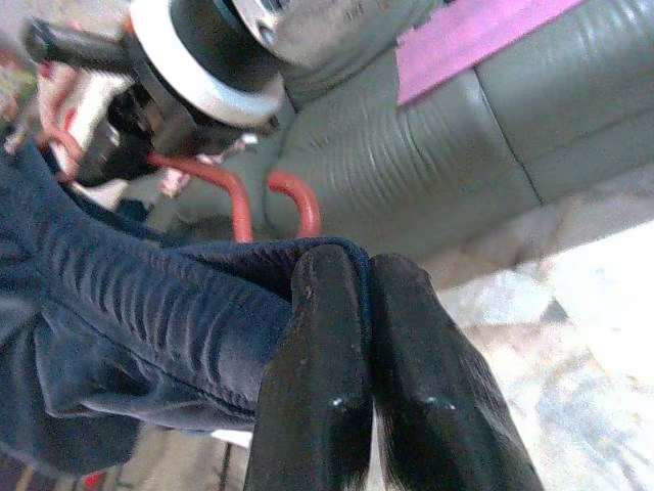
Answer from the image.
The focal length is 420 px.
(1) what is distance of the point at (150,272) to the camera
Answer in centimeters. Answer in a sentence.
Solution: Along the camera's viewing axis, the point at (150,272) is 14.9 centimetres out.
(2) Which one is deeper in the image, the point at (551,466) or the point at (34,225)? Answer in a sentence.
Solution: Checking the point at (34,225) against the point at (551,466), the farther from the camera turns out to be the point at (551,466).
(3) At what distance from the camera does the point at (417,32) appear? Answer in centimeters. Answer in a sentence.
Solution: From where the picture was taken, the point at (417,32) is about 98.1 centimetres away.
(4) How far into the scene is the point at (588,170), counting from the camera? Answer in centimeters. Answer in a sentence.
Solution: The camera is separated from the point at (588,170) by 86.6 centimetres.
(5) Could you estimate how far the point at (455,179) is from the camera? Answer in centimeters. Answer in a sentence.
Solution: The range from the camera to the point at (455,179) is 83.4 centimetres.
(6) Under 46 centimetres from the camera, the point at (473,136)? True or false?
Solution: False.
